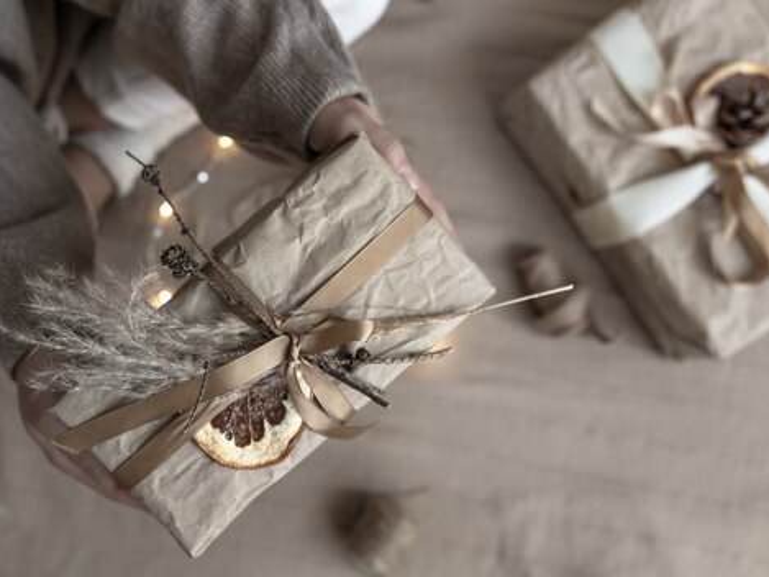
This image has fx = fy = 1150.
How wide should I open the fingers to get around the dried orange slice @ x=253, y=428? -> about 6 cm
